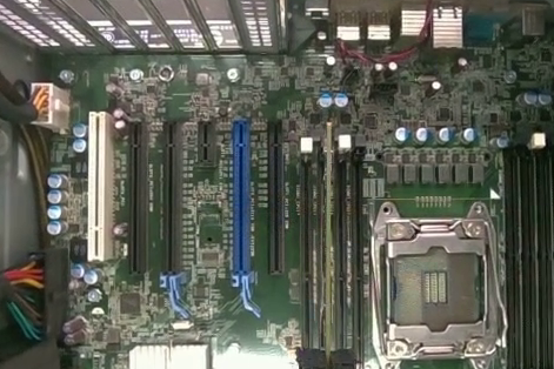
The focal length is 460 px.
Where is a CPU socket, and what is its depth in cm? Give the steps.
Position in the image: (438, 309)
Opposite edges: (439, 219), (439, 357)
Size in pixels = 357 - 219 = 138 px
Real size ≈ 8.3 cm
Depth = focal length · real size / size in pixels = 460 · 8.3 / 138 = 27.7 cm
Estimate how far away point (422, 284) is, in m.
0.277
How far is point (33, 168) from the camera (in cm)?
26.9
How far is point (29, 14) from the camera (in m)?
0.222
